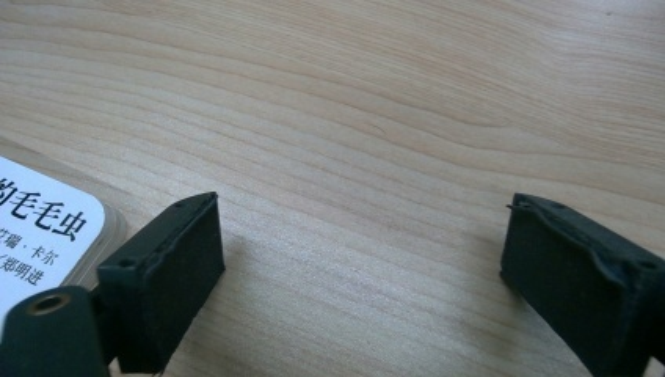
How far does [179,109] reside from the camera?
126 millimetres

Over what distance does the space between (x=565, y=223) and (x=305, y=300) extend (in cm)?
6.5

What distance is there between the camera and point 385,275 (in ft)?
0.322

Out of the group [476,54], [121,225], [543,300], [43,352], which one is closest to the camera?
[43,352]

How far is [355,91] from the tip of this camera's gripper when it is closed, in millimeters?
46

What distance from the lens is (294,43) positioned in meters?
0.142

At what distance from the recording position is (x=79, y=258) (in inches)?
3.53

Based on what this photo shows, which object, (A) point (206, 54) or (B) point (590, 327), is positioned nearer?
(B) point (590, 327)

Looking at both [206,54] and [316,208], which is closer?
[316,208]

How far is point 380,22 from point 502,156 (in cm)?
7.8

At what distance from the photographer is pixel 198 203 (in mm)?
80

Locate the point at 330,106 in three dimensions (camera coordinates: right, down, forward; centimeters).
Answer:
(-0.1, -3.0, 12.7)

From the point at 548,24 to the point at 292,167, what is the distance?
0.129m

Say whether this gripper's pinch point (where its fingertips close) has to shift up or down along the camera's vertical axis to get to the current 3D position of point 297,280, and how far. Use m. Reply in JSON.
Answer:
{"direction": "down", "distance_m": 0.020}

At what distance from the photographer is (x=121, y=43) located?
14.3 centimetres

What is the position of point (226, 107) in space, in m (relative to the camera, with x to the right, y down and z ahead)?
(-0.039, -0.030, 0.127)

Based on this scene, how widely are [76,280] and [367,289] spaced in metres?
0.079

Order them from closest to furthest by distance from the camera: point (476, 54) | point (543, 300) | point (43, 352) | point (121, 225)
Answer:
1. point (43, 352)
2. point (543, 300)
3. point (121, 225)
4. point (476, 54)

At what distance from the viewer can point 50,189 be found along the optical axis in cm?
9.8

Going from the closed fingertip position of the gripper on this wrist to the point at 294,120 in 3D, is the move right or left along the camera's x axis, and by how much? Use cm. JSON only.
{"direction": "left", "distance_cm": 2.2}

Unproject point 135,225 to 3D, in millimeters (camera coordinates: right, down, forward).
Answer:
(-61, 12, 106)

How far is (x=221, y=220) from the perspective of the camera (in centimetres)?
10.6

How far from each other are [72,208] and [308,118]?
7.7 cm

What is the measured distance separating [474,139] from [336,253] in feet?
0.210

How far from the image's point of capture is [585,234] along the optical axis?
6.3cm

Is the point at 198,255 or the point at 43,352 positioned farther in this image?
the point at 198,255

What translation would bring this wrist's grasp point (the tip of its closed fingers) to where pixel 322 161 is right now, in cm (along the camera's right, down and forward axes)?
(-1.2, -1.6, 0.3)
